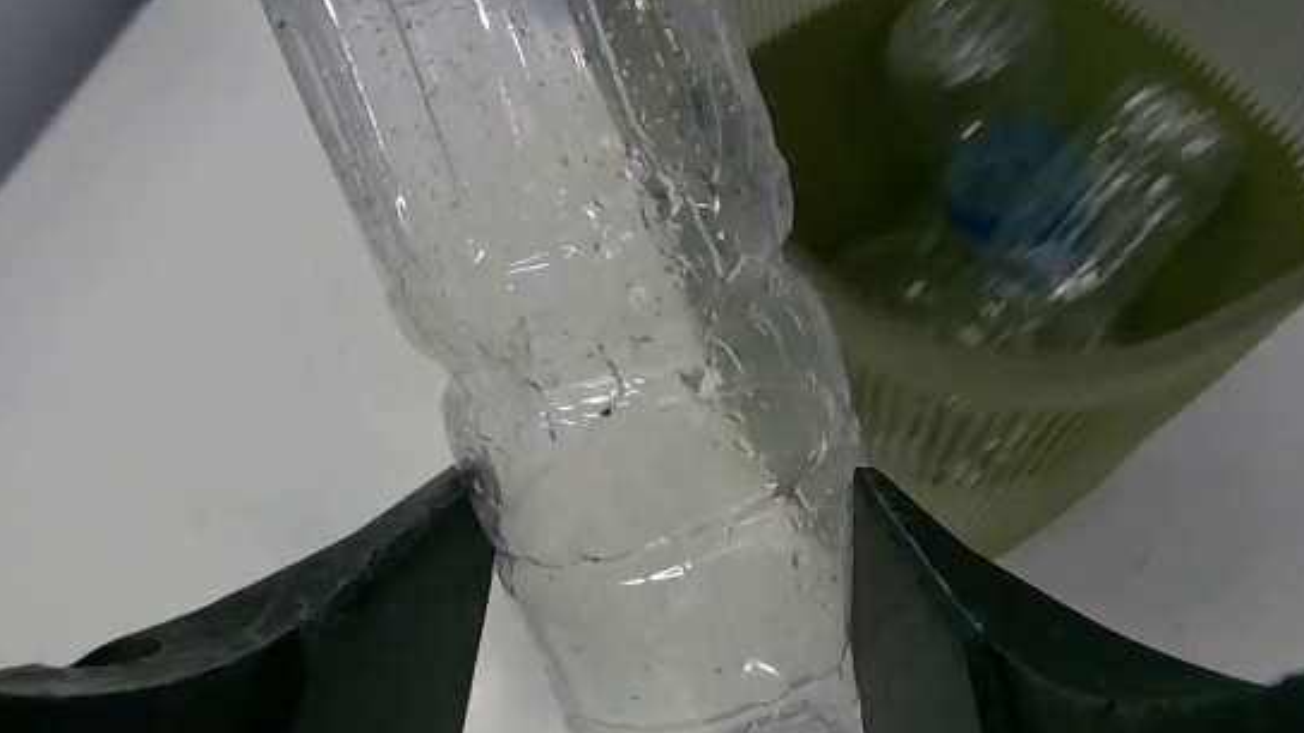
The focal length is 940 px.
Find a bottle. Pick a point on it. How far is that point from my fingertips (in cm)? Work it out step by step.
Where the fingertips would meet: pixel (667, 487), depth ≈ 14.9 cm
Bottle: pixel (1101, 219), depth ≈ 38.5 cm
Ahead = object depth − fingertip depth = 38.5 − 14.9 = 23.6 cm
Right of the fingertips ≈ 16.9 cm
Down from the fingertips ≈ -8.0 cm
Straight-line distance = √(ahead² + right² + down²) = √(23.6² + 16.9² + (-8.0)²) = 30.1 cm
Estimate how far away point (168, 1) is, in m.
0.77
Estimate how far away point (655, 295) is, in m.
0.13
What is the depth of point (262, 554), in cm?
53.6
